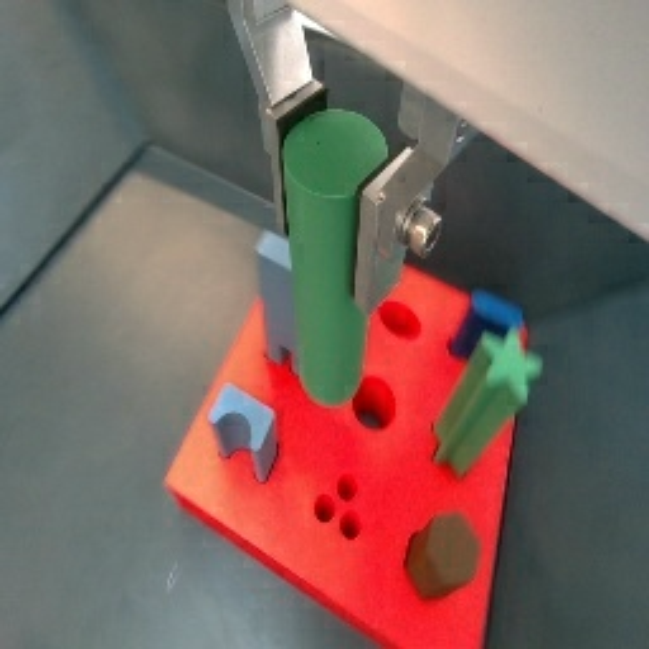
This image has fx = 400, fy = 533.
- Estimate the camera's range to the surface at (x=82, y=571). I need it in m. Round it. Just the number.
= 0.30
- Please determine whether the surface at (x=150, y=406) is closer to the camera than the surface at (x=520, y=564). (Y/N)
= N
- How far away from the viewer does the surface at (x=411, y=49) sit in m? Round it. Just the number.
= 0.07
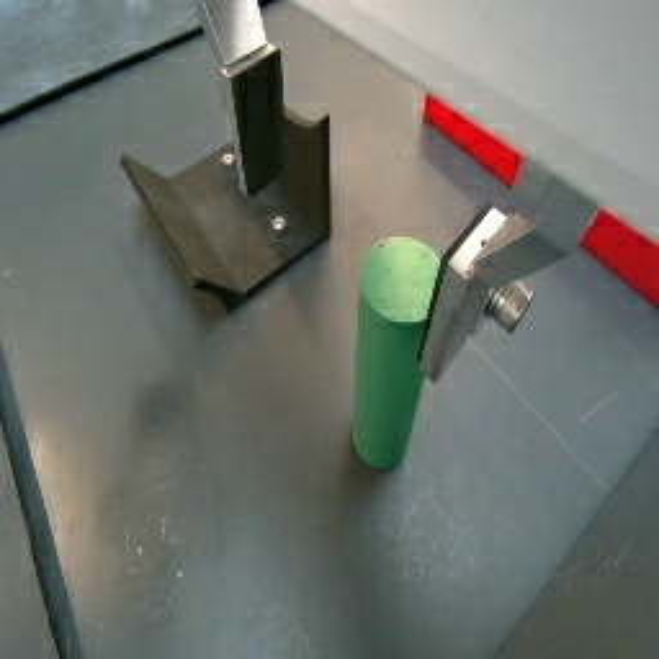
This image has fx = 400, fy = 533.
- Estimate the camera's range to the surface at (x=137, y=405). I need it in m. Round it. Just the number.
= 0.24
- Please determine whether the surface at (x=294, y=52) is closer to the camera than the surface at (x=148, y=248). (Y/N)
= N
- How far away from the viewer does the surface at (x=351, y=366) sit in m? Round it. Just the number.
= 0.25
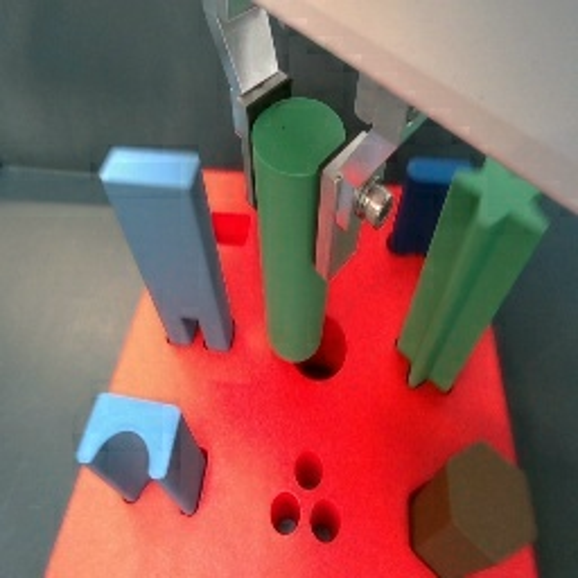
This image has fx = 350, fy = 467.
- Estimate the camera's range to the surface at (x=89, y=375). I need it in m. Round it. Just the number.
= 0.27
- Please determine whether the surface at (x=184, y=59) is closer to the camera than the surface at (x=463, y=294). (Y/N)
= N
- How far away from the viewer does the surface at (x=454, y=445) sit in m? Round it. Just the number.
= 0.19
